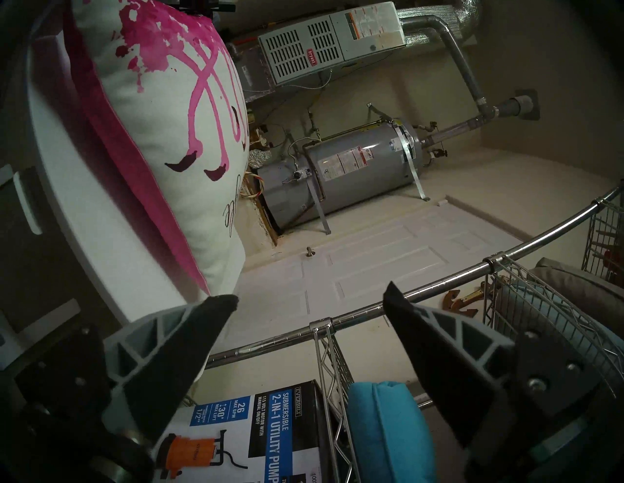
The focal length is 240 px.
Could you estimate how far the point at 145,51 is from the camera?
19.7cm

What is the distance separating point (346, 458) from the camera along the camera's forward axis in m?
0.222

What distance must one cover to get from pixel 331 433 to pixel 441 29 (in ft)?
7.971

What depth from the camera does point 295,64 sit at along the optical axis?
150.8 cm

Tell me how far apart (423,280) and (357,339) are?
19.09 inches

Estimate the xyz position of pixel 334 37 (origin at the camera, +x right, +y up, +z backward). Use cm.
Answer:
(17.7, 135.7, -145.4)

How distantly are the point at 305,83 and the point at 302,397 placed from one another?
6.396 ft

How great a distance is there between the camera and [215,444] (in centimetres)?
31.4

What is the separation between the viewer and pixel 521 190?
4.938ft

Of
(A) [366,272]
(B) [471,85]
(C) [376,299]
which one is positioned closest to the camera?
(C) [376,299]

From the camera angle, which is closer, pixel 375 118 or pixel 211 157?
pixel 211 157

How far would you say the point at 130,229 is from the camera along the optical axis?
29.6cm

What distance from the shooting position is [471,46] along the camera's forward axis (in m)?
1.994

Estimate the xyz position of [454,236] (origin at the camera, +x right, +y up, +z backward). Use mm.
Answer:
(904, -7, -1400)

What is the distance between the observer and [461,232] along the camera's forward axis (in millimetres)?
1413

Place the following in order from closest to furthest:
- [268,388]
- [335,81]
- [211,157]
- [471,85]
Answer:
[211,157] < [268,388] < [471,85] < [335,81]

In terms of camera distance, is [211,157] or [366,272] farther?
[366,272]

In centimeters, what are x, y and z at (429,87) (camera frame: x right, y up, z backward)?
(125.5, 154.9, -224.6)

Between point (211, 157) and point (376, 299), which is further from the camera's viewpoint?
point (376, 299)

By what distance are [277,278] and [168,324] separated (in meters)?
1.631

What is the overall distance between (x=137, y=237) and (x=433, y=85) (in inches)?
115.41

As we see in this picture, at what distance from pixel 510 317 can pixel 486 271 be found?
13.0 centimetres

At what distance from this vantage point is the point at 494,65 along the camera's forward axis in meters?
1.861
